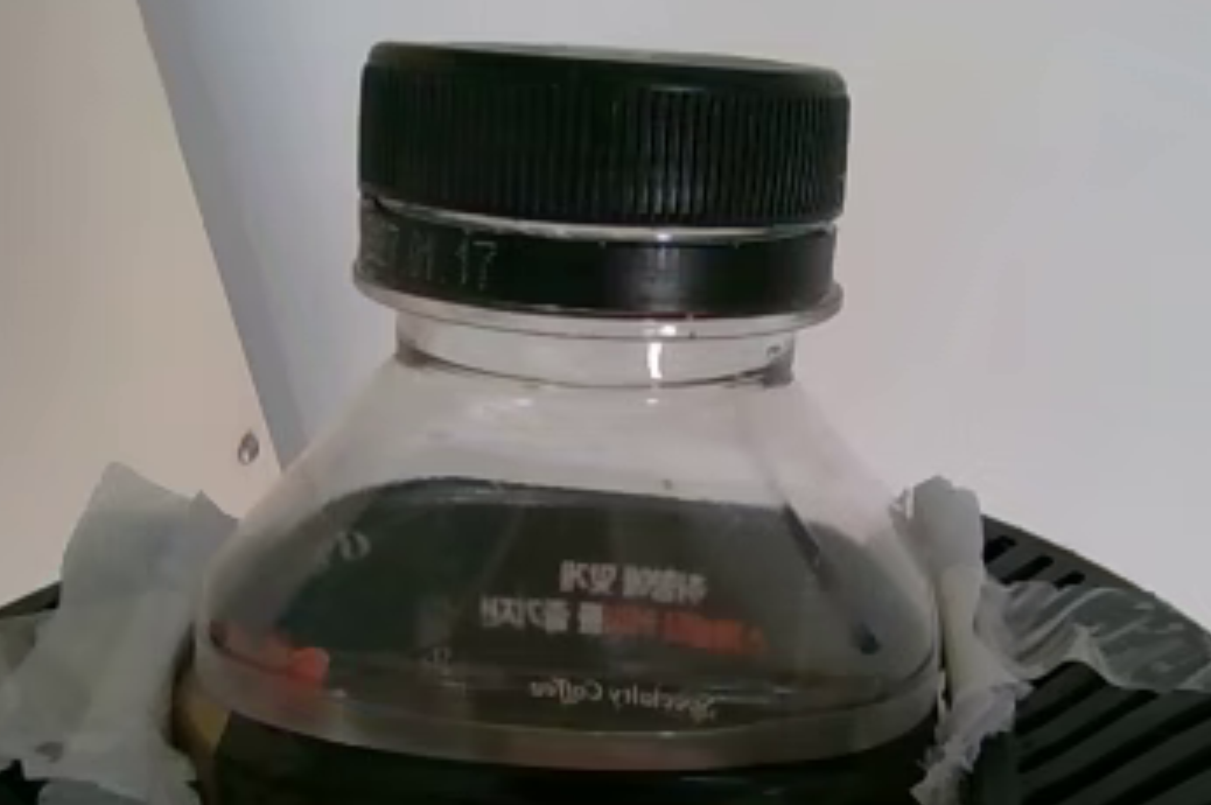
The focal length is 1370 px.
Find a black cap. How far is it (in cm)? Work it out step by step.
Pixel: (586, 183)
Edge pixels: (594, 309), (607, 54)
Span in the image = √((607 - 594)² + (309 - 54)²) = 255 px
Physical span ≈ 1.7 cm
Distance = focal length · physical span / span in the image = 1370 · 1.7 / 255 = 9.1 cm
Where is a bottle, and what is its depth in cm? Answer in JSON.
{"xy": [561, 684], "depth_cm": 9.0}
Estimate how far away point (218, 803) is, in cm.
9.5
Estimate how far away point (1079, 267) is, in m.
0.469
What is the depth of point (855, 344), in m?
0.523
